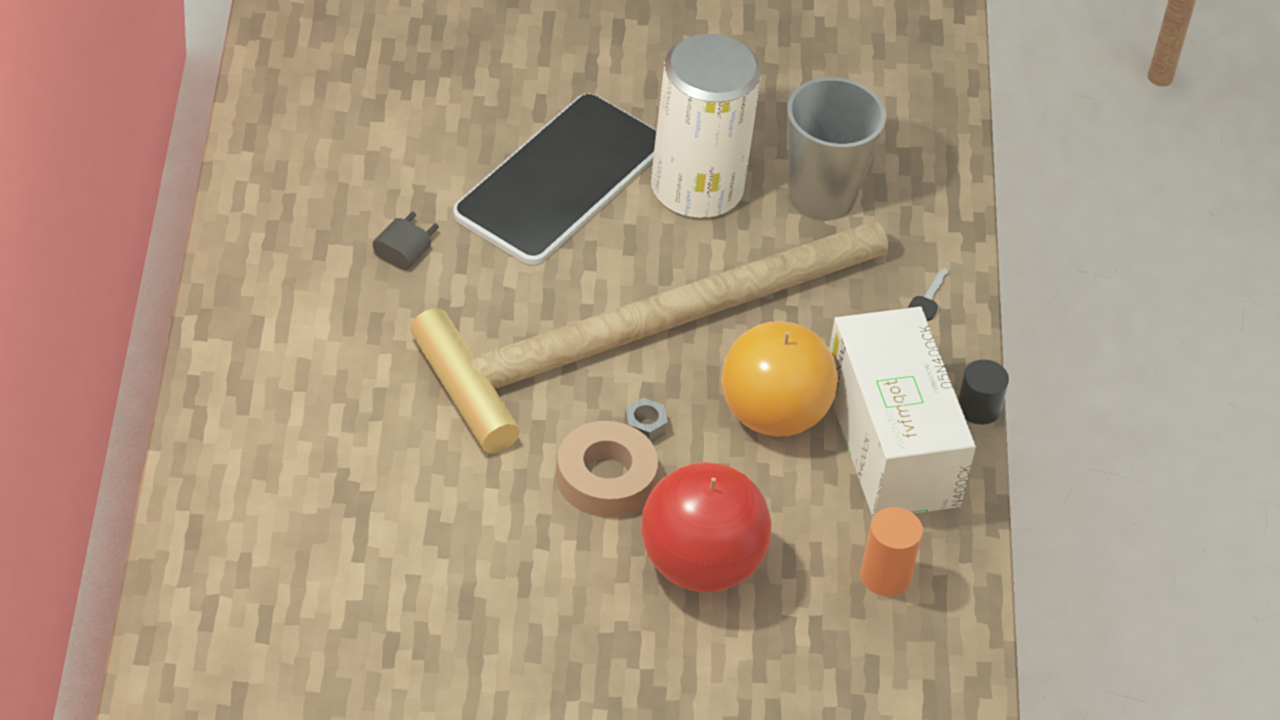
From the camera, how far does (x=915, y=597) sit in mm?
1980

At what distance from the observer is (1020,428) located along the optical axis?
9.681 ft

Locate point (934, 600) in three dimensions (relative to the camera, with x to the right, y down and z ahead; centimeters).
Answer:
(18.7, 15.3, 198.0)

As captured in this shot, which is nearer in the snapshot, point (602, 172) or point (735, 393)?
point (735, 393)

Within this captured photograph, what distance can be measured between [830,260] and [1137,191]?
110.4 centimetres

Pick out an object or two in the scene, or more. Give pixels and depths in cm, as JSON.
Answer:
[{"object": "plug", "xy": [403, 242], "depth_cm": 212.0}, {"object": "nut", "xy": [650, 413], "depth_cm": 205.5}]

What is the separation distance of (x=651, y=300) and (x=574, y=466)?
5.93 inches

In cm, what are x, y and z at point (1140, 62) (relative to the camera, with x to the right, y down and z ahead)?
(53.1, -31.5, 330.0)

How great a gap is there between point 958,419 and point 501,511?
29.9 centimetres

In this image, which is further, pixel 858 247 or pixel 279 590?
pixel 858 247

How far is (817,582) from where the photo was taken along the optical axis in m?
1.98

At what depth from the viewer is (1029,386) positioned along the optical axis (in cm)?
298.7

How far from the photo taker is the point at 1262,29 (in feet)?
10.99

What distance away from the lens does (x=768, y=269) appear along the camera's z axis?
2123 mm

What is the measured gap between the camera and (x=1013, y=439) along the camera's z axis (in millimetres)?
2941

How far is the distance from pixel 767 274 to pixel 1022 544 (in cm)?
81.5

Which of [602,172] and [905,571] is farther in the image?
[602,172]

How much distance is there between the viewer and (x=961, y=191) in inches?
87.49
